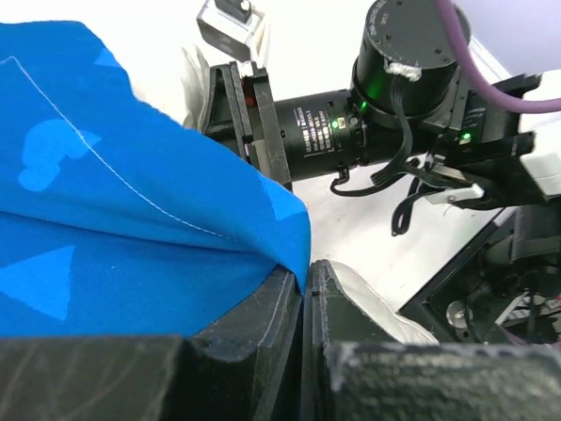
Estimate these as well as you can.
Pixel <474, 120> has a depth from the camera of 25.4 cm.
The distance from the camera to pixel <152, 205> is 16.3 cm.
The camera is separated from pixel <155, 120> by 17.2 cm.
Pixel <351, 316> is at a depth of 8.8 cm.
Pixel <144, 210> has a depth from the camera of 16.4 cm.
